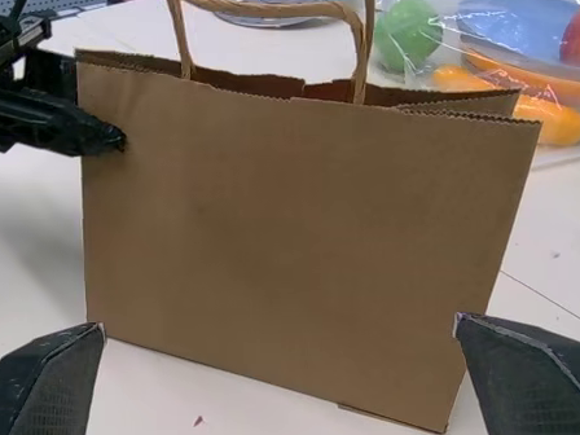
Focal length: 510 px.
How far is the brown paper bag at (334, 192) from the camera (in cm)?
21.4
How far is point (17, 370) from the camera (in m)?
0.072
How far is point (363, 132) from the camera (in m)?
0.196
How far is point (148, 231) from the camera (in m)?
0.248
